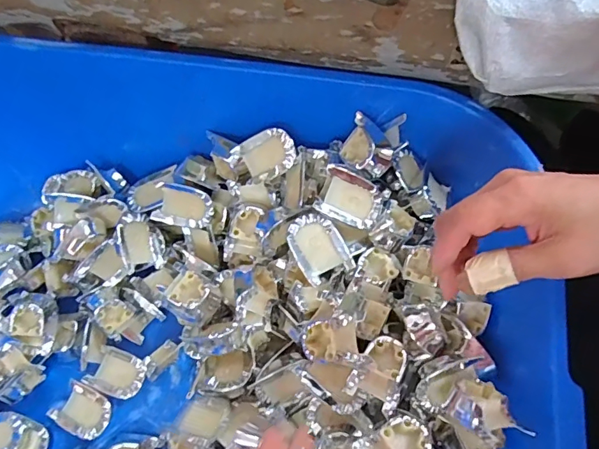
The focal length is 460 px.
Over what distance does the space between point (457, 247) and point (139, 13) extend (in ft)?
0.995

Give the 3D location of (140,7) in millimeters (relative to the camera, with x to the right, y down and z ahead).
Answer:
(-125, -171, 364)

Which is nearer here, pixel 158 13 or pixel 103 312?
pixel 158 13

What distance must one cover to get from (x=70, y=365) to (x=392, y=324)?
326 millimetres

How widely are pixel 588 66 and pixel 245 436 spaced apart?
34.9 centimetres

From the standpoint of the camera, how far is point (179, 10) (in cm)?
35.8

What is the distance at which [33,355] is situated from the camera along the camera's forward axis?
0.435 meters

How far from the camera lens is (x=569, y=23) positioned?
29.6cm

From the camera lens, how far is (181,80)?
397mm

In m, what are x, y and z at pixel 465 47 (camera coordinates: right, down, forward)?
(0.115, -0.122, 0.319)

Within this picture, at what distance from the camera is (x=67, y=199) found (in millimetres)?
455

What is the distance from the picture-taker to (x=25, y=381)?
42.8 centimetres

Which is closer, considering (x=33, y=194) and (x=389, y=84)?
(x=389, y=84)

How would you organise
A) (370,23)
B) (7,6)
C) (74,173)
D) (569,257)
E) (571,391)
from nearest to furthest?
(569,257)
(571,391)
(370,23)
(7,6)
(74,173)

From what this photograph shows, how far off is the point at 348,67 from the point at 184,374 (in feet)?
1.089

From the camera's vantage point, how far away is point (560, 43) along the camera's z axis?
1.000ft

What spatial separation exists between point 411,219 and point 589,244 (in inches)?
6.17

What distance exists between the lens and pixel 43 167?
19.17 inches

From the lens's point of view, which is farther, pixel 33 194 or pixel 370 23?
pixel 33 194

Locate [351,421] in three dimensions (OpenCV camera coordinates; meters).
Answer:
(0.040, 0.150, 0.352)

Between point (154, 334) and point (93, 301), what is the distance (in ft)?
0.221

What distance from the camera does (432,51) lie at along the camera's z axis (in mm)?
358

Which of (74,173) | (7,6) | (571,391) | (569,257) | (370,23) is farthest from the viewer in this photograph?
(74,173)
